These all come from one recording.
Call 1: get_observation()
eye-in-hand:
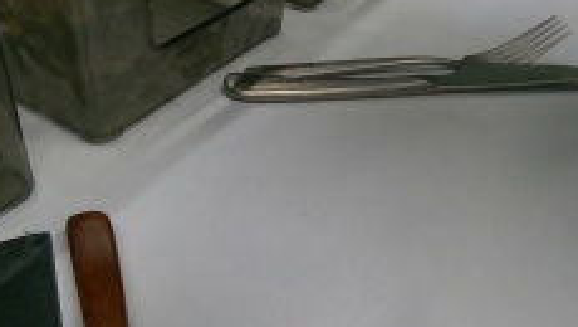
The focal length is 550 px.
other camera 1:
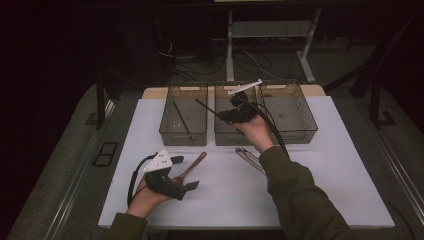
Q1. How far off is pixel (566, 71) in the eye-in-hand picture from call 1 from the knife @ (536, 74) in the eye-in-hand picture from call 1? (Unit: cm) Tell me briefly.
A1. About 2.1 cm, straight-line.

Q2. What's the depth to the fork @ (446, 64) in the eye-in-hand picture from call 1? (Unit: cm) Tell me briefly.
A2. Around 32.2 cm.

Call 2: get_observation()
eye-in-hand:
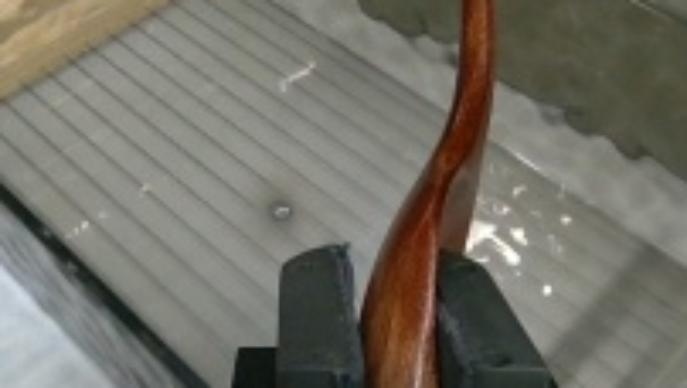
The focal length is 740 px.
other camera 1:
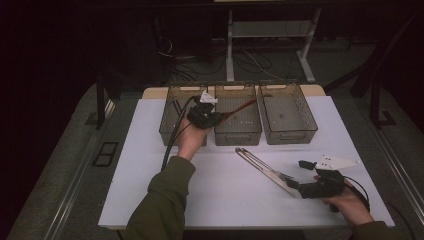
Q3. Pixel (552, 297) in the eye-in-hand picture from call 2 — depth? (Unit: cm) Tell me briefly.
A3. I'd estimate 22.6 cm.

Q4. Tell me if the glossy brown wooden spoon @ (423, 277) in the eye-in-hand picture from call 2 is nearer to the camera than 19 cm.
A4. yep

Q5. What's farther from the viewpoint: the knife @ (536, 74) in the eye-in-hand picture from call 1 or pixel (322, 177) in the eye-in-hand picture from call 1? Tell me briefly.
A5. Probably the knife @ (536, 74) in the eye-in-hand picture from call 1.

